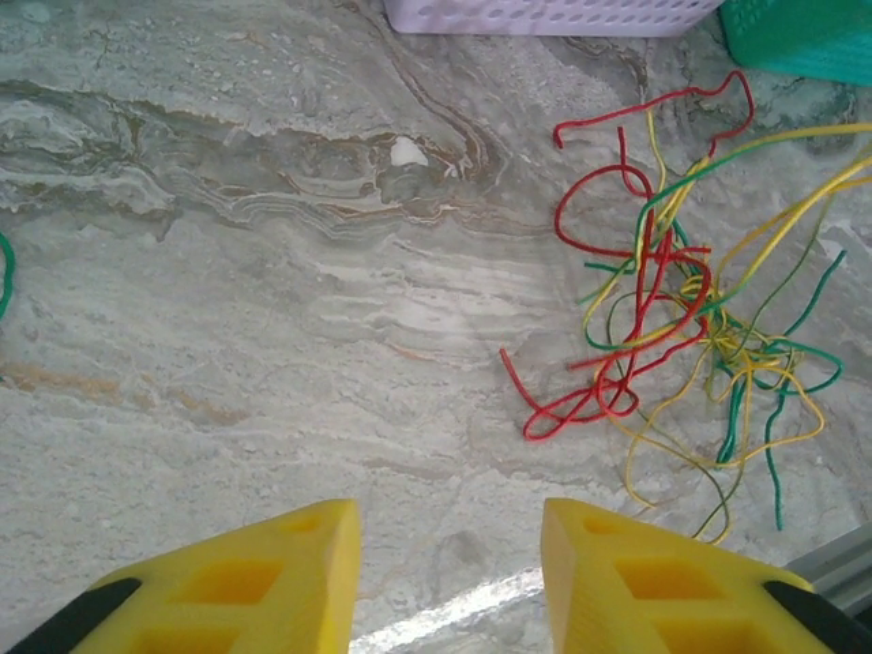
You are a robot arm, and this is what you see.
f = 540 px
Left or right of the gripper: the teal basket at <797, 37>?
Right
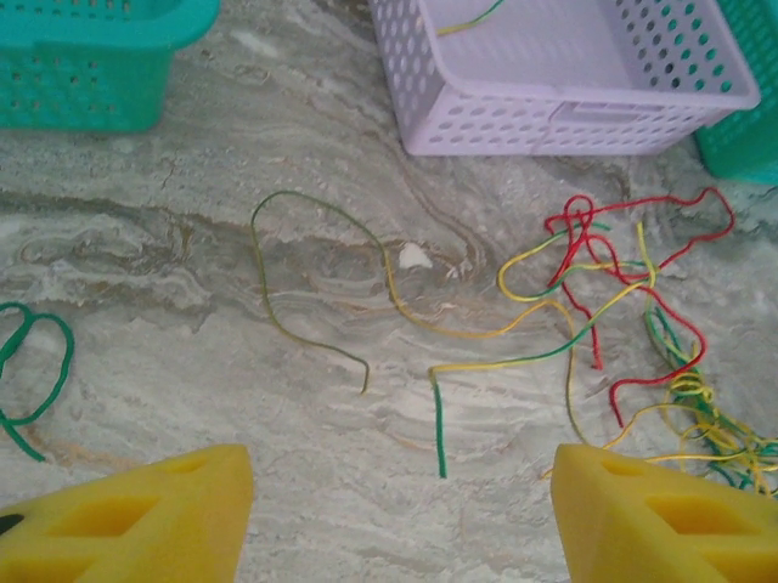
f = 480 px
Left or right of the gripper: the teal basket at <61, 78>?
Left
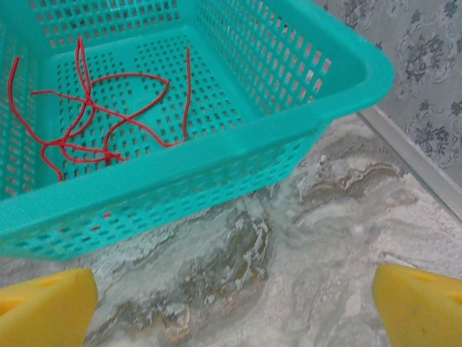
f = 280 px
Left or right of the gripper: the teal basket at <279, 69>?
Right
